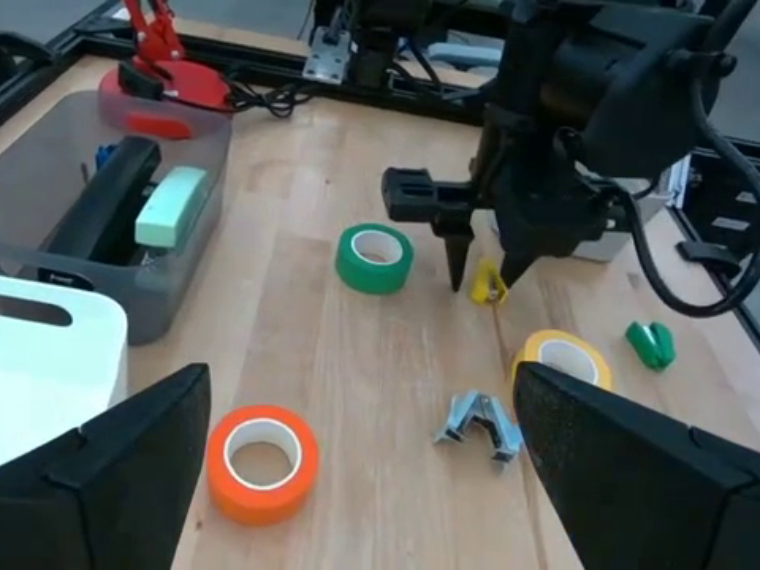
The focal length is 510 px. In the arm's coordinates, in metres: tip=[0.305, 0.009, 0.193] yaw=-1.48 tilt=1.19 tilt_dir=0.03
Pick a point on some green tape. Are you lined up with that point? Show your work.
Green tape: at (374, 258)
Spot straight below the gripper: below the picture
Gap right in the picture: about 0.066 m
Gap up in the picture: about 0.267 m
Picture right, in the arm's axes = (cos(yaw), sin(yaw)) = (cos(-1.48), sin(-1.48)) = (0.091, -0.996)
Picture up, in the arm's axes = (-sin(yaw), cos(yaw)) = (0.996, 0.091)
Move = gap right * picture right + gap up * picture up = 0.066 * (0.091, -0.996) + 0.267 * (0.996, 0.091) = (0.272, -0.041) m
Goal = tip + move = (0.305, 0.009) + (0.272, -0.041) = (0.577, -0.032) m
Distance to move = sqrt(0.272^2 + (-0.041)^2) = 0.275 m
Lined up (within 0.02 m)? 0.275 >= 0.02, so no
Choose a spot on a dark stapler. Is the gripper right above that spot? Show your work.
Dark stapler: at (103, 200)
Spot straight below the gripper: below the picture
Gap right in the picture: about -0.145 m
Gap up in the picture: about 0.252 m
Picture right, in the arm's axes = (cos(yaw), sin(yaw)) = (cos(-1.48), sin(-1.48)) = (0.091, -0.996)
Picture up, in the arm's axes = (-sin(yaw), cos(yaw)) = (0.996, 0.091)
Move = gap right * picture right + gap up * picture up = -0.145 * (0.091, -0.996) + 0.252 * (0.996, 0.091) = (0.238, 0.167) m
Goal = tip + move = (0.305, 0.009) + (0.238, 0.167) = (0.543, 0.176) m
Distance to move = sqrt(0.238^2 + 0.167^2) = 0.291 m
Lined up (within 0.02 m)? 0.291 >= 0.02, so no
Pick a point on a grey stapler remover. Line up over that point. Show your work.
Grey stapler remover: at (480, 426)
Spot straight below the gripper: below the picture
Gap right in the picture: about 0.129 m
Gap up in the picture: about 0.122 m
Picture right, in the arm's axes = (cos(yaw), sin(yaw)) = (cos(-1.48), sin(-1.48)) = (0.091, -0.996)
Picture up, in the arm's axes = (-sin(yaw), cos(yaw)) = (0.996, 0.091)
Move = gap right * picture right + gap up * picture up = 0.129 * (0.091, -0.996) + 0.122 * (0.996, 0.091) = (0.133, -0.117) m
Goal = tip + move = (0.305, 0.009) + (0.133, -0.117) = (0.438, -0.108) m
Distance to move = sqrt(0.133^2 + (-0.117)^2) = 0.177 m
Already lined up (within 0.02 m)? 0.177 >= 0.02, so no
